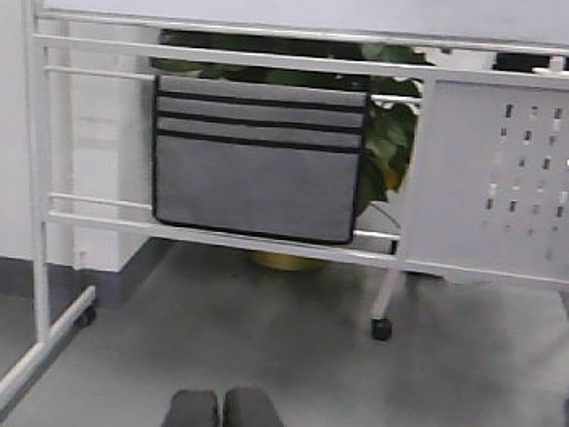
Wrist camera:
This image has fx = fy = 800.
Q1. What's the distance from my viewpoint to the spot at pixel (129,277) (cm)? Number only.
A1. 213.4

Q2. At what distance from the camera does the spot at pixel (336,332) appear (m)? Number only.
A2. 2.068

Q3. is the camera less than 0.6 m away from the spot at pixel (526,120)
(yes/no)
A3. No.

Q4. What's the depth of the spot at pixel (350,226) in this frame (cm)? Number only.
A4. 150.6

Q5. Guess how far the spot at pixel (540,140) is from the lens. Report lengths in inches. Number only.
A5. 55.6

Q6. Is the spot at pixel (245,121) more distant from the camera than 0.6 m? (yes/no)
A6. Yes.

